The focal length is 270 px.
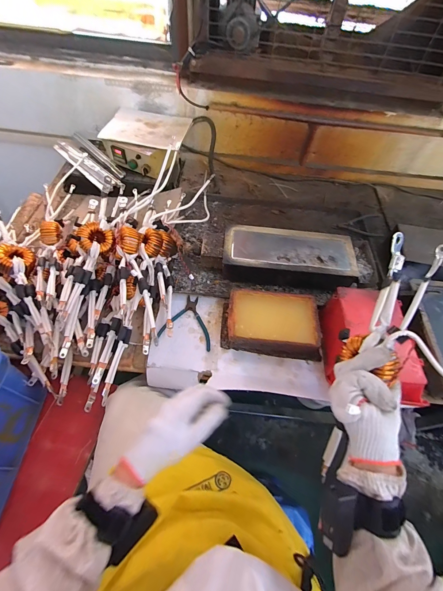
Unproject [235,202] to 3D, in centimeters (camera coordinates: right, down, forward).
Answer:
(4.8, -32.3, 94.0)

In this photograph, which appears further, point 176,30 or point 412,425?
point 412,425

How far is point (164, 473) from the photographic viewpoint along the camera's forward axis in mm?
530

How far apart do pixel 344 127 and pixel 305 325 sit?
750 millimetres

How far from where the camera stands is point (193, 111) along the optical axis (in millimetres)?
928

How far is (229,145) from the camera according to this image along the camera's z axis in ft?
3.347

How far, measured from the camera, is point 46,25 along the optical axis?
83.0 centimetres

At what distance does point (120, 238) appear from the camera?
0.654m

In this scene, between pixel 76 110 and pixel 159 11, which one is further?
pixel 76 110

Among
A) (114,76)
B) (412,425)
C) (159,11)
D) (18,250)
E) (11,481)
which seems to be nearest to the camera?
(11,481)

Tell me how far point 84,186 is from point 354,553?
3.507ft

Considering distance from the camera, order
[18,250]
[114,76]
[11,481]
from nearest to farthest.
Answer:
[11,481]
[18,250]
[114,76]

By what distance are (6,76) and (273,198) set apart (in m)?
0.979

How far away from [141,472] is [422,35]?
46.71 inches

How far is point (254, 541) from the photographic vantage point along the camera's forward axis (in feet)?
1.406

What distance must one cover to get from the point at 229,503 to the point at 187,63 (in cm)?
110.9

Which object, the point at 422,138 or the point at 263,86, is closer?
the point at 263,86

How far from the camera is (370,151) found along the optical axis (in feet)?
3.250

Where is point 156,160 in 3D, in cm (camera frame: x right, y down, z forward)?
(-20.0, -41.8, 83.9)

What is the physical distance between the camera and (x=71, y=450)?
1.915 feet

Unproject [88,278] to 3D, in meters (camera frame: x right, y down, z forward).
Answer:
(-0.293, -0.039, 0.612)

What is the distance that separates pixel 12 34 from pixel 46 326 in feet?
3.415

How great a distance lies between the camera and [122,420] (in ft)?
1.817
